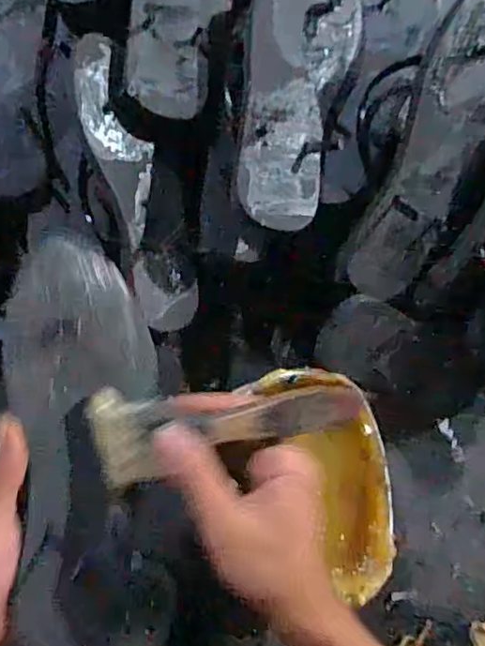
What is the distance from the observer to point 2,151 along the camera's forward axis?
477 mm

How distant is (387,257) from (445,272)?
5.9cm

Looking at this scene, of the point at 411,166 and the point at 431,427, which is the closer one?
the point at 411,166

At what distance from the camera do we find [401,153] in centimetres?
48.8

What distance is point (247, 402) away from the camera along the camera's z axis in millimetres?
316

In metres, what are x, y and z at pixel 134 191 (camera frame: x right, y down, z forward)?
(-0.091, -0.107, 0.469)

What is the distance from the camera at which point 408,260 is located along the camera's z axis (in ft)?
1.678

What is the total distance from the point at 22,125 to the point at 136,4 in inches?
5.28

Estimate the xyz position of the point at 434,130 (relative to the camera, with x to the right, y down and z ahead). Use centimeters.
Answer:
(14.2, -14.5, 48.4)

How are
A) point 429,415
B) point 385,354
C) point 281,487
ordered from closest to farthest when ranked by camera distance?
point 281,487, point 385,354, point 429,415

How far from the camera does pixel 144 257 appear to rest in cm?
47.3

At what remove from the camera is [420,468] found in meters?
0.594

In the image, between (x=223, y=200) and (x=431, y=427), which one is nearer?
(x=223, y=200)

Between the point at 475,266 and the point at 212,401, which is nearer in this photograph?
the point at 212,401

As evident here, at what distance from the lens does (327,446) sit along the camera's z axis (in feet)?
1.696

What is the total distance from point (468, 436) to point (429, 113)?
31.4 cm

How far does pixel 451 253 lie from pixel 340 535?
258mm

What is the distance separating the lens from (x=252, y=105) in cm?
46.3

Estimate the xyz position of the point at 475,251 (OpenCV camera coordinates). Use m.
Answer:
(0.188, -0.057, 0.525)

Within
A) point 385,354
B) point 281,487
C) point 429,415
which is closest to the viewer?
point 281,487

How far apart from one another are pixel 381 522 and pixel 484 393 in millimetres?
194

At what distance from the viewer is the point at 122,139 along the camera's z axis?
0.466 metres

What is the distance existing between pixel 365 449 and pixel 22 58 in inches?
17.51
